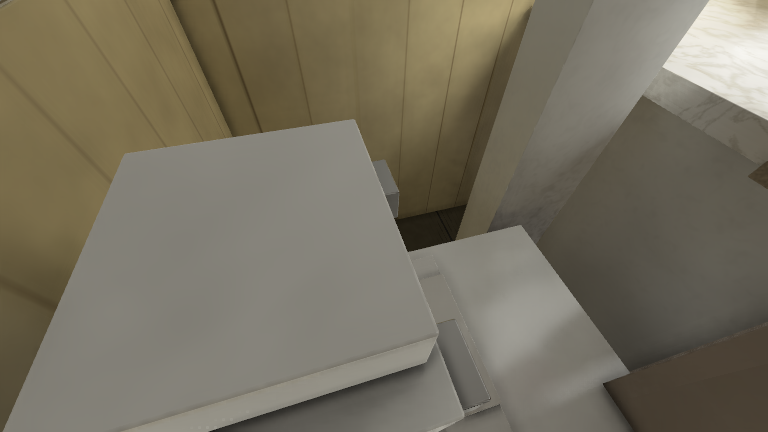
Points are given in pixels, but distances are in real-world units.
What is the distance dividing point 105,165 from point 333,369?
0.398 m

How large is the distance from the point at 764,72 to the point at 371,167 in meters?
0.897

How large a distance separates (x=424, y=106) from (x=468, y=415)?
916mm

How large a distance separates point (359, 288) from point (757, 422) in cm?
47.2

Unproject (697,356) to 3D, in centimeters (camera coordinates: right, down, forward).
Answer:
(37.3, 16.7, 35.1)

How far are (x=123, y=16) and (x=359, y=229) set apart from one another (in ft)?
1.888

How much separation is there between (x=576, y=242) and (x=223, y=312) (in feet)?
3.844

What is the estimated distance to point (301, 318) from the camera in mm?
135

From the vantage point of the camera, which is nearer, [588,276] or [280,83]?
[280,83]

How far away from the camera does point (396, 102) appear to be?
1001 millimetres

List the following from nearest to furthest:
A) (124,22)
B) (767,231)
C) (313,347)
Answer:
(313,347) → (124,22) → (767,231)

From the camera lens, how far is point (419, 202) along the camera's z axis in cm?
144.5

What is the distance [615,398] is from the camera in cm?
48.0

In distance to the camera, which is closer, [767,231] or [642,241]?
[767,231]

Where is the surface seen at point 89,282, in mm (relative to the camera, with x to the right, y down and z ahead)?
(-146, 33, 146)

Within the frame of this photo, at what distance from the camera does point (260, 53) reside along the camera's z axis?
78.1 centimetres

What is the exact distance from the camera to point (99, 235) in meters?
0.165

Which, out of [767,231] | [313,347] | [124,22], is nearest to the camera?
[313,347]

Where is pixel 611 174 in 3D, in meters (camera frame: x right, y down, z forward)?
(0.663, -0.121, 0.859)

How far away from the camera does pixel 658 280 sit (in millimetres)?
793

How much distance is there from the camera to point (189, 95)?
2.133 ft

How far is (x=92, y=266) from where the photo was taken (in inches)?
5.99

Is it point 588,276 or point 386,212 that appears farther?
point 588,276
